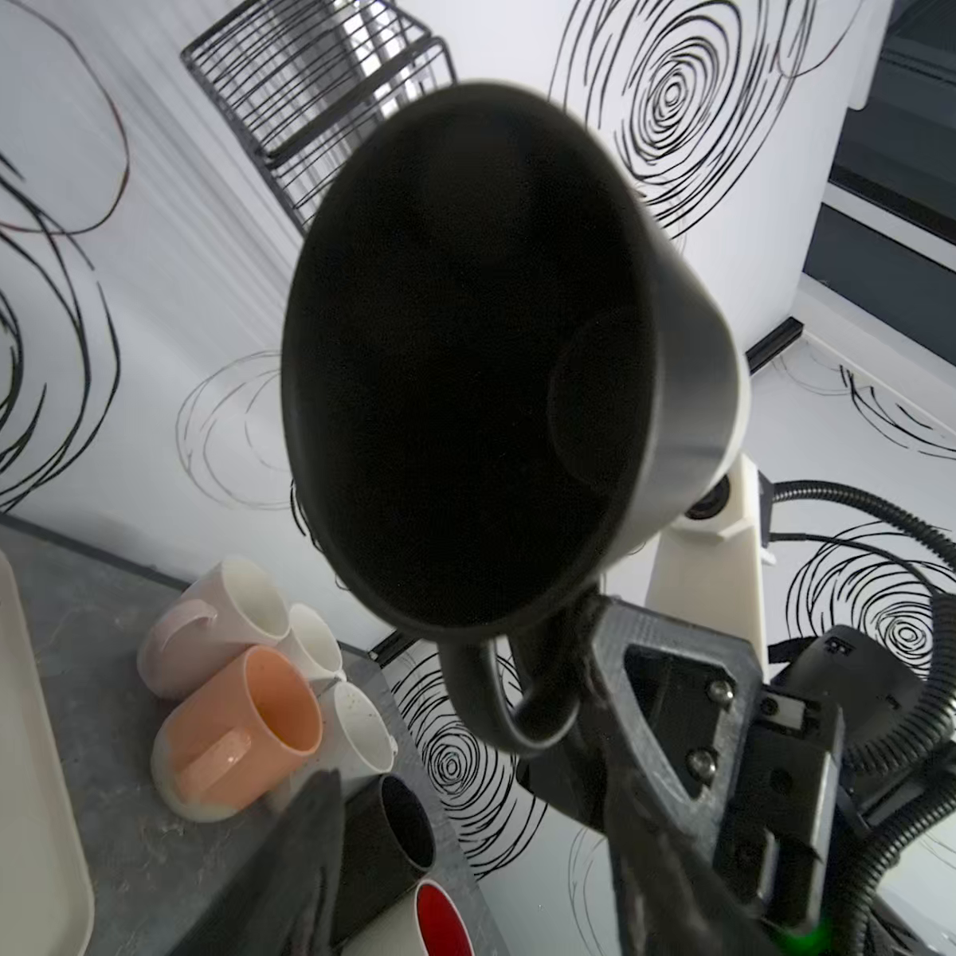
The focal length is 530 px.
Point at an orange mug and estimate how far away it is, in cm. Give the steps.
Location: (238, 734)
Opposite edges: (196, 690), (271, 787)
Apparent size = √((271 − 196)² + (787 − 690)²) = 123 px
Real size ≈ 8.5 cm
Depth = focal length × real size ÷ apparent size = 530 × 8.5 ÷ 123 = 36.6 cm
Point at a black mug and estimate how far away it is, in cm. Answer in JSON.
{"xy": [387, 831], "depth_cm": 42.5}
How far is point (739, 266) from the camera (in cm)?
76.8
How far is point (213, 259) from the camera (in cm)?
41.7
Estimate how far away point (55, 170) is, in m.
0.336
